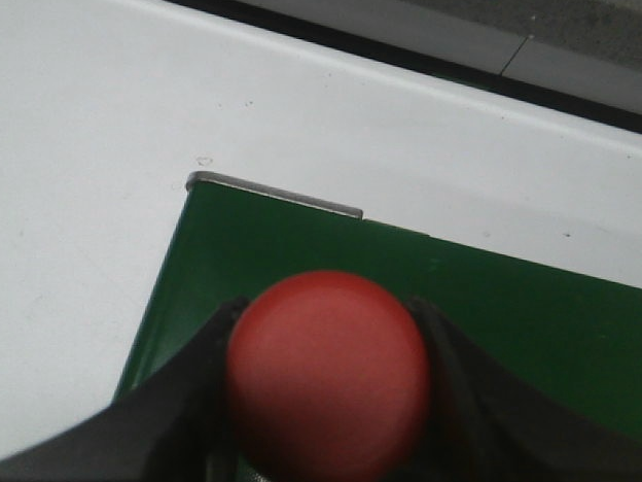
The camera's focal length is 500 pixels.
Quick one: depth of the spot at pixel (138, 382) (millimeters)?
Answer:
About 188 mm.
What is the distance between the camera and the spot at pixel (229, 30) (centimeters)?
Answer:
It's about 34.4 cm away.
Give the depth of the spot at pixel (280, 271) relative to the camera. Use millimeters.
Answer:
Close to 212 mm.
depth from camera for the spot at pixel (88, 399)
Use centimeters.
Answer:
It's 24.5 cm away.
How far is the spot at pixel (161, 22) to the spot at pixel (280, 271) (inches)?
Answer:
approx 8.8 in
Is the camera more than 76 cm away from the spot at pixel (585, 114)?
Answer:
No.
